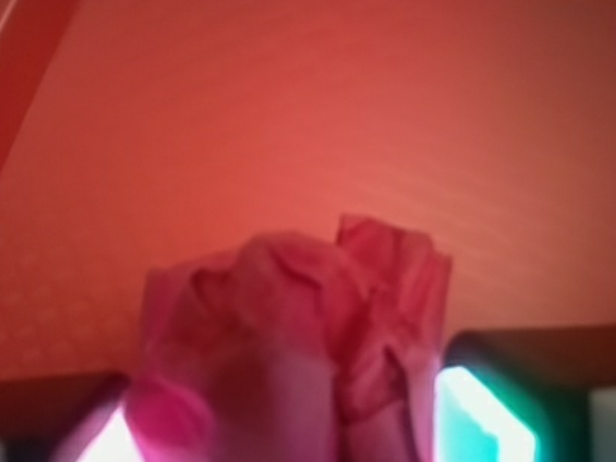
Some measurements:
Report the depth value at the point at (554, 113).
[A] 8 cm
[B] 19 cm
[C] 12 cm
[C]
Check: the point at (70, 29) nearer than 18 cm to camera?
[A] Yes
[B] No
[A]
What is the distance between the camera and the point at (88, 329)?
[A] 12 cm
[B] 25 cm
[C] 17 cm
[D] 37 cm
[A]
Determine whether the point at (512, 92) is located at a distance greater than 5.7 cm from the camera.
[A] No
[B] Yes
[B]
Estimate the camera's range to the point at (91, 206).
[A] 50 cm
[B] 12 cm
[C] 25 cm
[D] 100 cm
[B]
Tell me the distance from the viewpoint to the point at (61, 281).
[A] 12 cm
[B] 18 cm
[A]
